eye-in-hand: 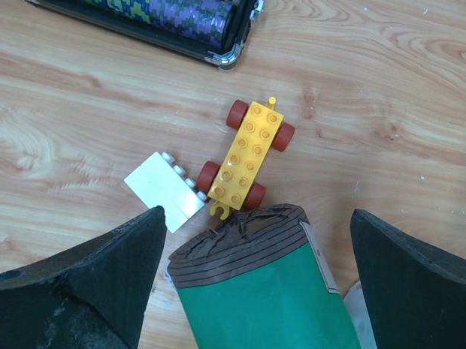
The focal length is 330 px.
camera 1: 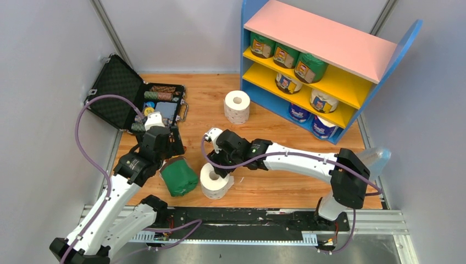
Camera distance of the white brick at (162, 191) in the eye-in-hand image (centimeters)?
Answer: 29.0 cm
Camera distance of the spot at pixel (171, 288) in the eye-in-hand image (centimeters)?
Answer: 31.7 cm
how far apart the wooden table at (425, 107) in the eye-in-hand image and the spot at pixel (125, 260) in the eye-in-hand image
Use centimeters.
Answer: 33.0 cm
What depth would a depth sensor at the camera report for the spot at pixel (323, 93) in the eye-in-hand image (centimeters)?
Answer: 32.1 cm
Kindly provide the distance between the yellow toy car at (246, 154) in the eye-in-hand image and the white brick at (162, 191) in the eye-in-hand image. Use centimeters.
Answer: 8.0 cm
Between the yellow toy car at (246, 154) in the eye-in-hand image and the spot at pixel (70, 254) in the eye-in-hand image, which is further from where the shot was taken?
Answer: The yellow toy car at (246, 154) in the eye-in-hand image
